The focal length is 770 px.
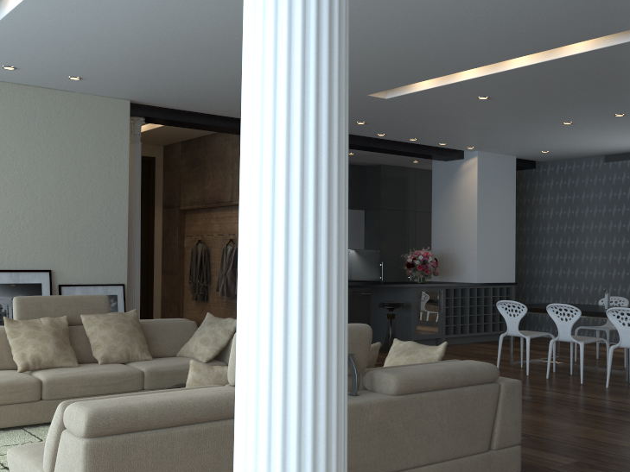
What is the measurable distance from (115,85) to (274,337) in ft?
23.5

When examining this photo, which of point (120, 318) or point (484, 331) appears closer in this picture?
point (120, 318)

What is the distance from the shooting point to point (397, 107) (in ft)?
28.3

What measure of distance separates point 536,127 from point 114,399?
25.6 feet

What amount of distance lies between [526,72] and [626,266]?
591 centimetres

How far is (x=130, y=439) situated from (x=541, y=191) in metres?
11.2

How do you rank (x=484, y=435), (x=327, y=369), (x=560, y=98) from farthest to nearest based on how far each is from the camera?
(x=560, y=98), (x=484, y=435), (x=327, y=369)

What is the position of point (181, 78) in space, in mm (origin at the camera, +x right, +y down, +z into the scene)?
(-1276, -1510, 7445)

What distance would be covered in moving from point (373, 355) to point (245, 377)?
10.2 feet

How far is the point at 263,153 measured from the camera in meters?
1.14

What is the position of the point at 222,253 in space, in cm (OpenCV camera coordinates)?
(-124, 23, 1035)

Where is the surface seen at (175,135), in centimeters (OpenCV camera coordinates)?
(-194, -141, 1082)

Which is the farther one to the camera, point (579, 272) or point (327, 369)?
point (579, 272)

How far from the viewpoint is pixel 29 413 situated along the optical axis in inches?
222

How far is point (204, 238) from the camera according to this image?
11.0 meters

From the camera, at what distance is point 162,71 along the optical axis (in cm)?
715

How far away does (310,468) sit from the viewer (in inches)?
43.7

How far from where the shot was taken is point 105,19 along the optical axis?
18.5 ft

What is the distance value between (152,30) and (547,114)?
194 inches

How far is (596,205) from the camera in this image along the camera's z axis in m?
12.2

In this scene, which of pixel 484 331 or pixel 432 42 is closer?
pixel 432 42

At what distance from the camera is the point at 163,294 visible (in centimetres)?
1174

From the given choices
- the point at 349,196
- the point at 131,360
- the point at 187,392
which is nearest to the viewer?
the point at 187,392
